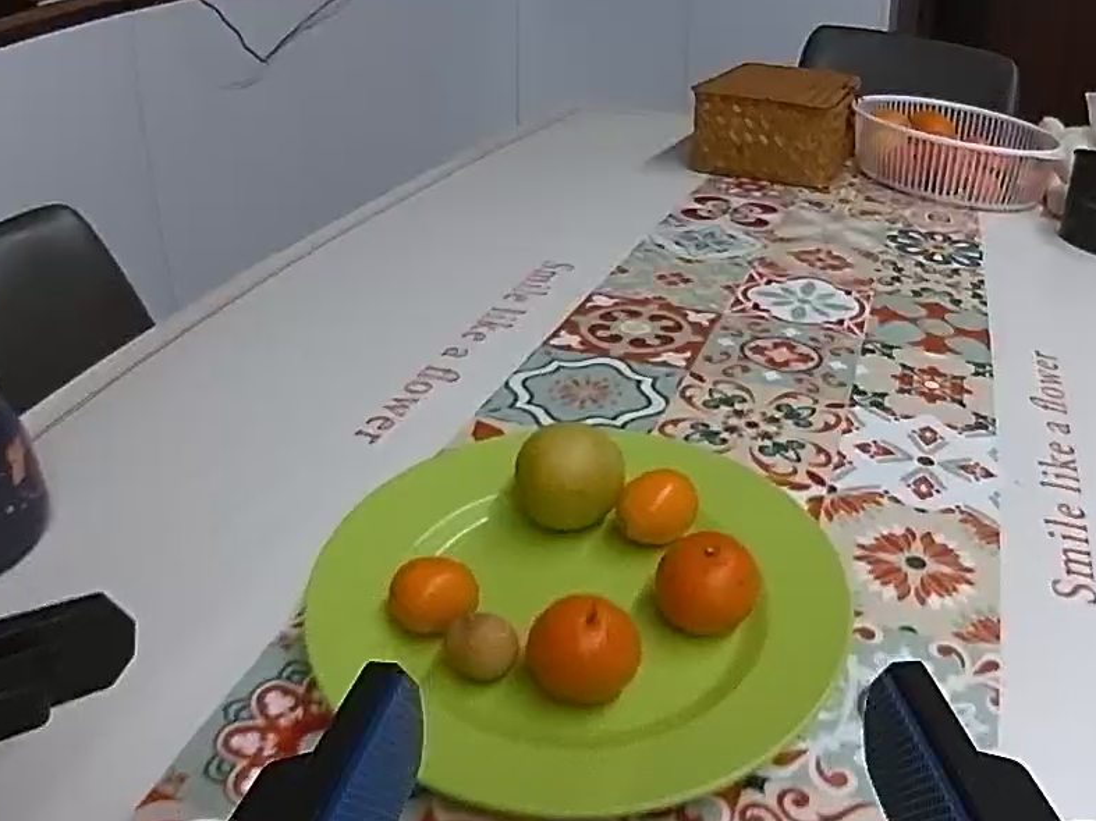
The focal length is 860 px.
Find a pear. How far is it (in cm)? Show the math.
Pixel: (570, 476)
Opposite edges: (563, 533), (575, 423)
Size in pixels = sqrt((575 - 563)**2 + (533 - 423)**2) = 111 px
True size ~ 4.7 cm
Depth = focal length * true size / size in pixels = 860 * 4.7 / 111 = 36.4 cm
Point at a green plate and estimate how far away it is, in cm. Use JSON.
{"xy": [744, 727], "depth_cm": 28.4}
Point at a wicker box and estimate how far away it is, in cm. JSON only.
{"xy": [772, 121], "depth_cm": 84.9}
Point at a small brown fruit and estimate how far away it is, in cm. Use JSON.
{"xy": [482, 646], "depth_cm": 30.2}
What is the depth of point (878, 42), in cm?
126.0
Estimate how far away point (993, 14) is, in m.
1.956
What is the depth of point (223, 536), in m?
0.381
